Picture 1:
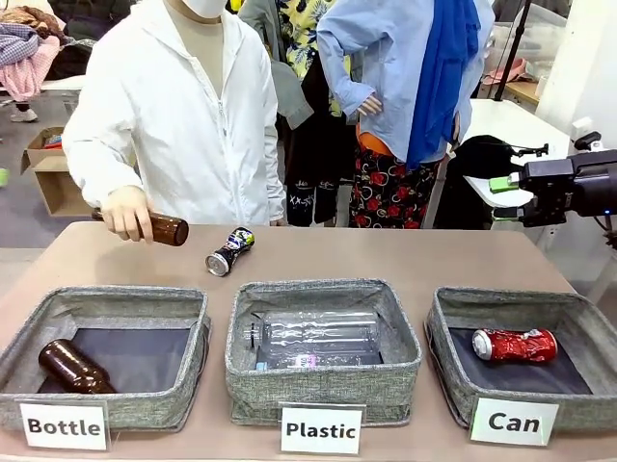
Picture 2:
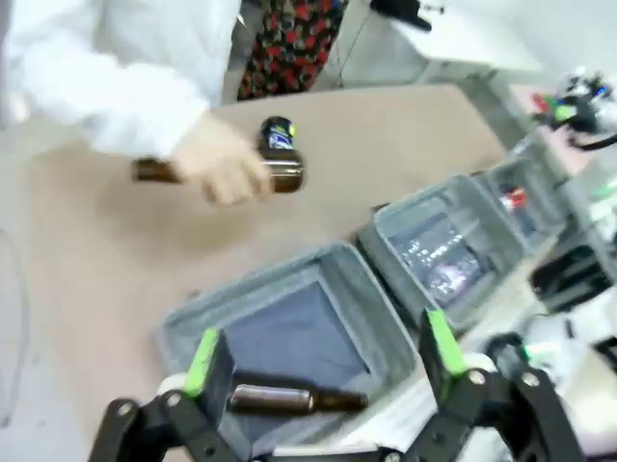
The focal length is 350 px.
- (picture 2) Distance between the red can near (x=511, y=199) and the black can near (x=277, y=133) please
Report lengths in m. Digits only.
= 0.607
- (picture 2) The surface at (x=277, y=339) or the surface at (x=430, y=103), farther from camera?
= surface at (x=430, y=103)
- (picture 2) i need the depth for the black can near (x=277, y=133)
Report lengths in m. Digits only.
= 0.567
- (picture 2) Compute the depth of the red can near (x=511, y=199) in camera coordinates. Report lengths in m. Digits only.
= 0.778
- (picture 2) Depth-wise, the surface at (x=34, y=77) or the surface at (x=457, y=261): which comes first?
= surface at (x=34, y=77)
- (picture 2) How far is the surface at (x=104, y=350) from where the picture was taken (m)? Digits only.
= 0.376
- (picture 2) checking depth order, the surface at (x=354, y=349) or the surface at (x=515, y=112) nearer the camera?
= surface at (x=354, y=349)
